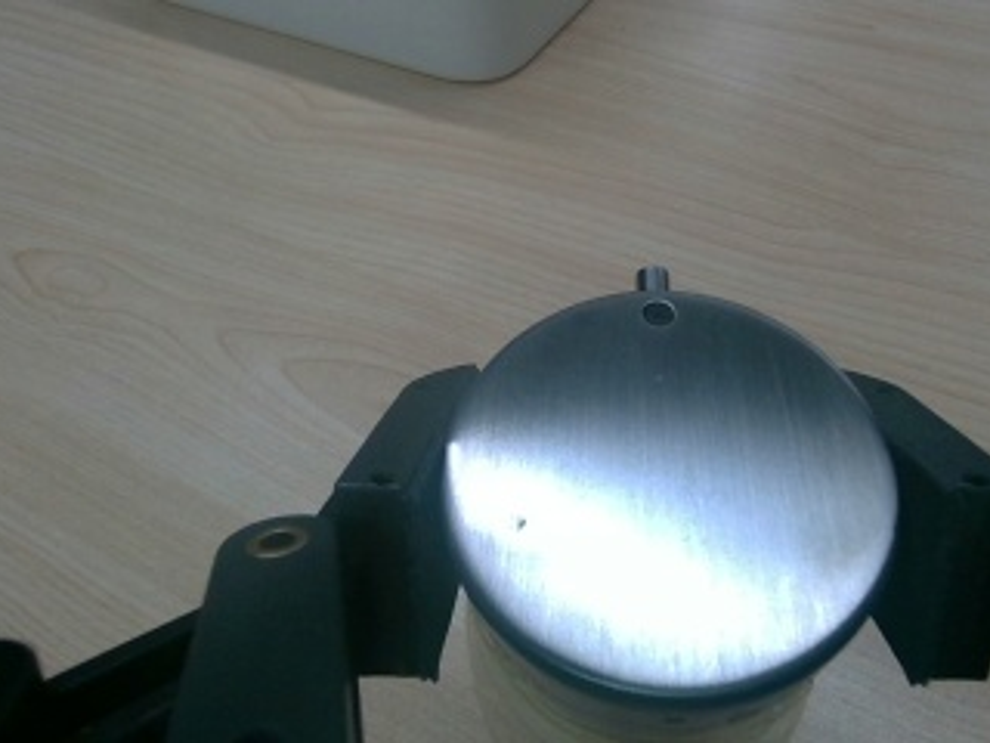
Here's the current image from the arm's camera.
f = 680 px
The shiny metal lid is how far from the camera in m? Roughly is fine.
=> 0.06 m
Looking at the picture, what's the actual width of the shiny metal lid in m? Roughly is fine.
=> 0.04 m
